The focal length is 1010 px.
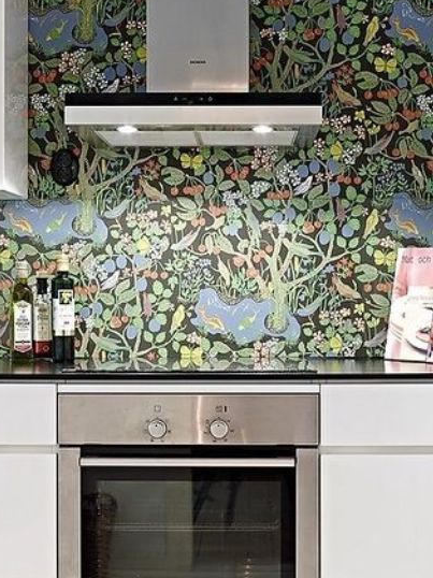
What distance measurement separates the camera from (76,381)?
281 centimetres

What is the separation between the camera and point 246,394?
2789 millimetres

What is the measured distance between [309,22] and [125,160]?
0.76 meters

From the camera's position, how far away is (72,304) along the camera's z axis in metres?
3.26

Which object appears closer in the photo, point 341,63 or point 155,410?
point 155,410

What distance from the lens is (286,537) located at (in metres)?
2.80

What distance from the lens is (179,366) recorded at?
3.04m

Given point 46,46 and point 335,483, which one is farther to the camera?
point 46,46

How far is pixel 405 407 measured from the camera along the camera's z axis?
2777 millimetres

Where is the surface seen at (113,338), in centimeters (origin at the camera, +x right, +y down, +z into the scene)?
(-34, 17, 336)

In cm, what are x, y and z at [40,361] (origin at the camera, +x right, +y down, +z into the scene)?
(-56, 23, 324)

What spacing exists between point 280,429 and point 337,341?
0.64 meters

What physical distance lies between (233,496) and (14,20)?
1.60m

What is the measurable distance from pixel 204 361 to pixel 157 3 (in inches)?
44.6

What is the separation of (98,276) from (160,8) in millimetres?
896

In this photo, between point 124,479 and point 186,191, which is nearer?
point 124,479

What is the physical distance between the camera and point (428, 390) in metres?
2.78

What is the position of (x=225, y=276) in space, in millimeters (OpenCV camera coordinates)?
(28, -41, 3351)

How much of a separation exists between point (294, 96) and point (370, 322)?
89cm

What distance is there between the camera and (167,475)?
110 inches

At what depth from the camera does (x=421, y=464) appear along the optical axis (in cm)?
279
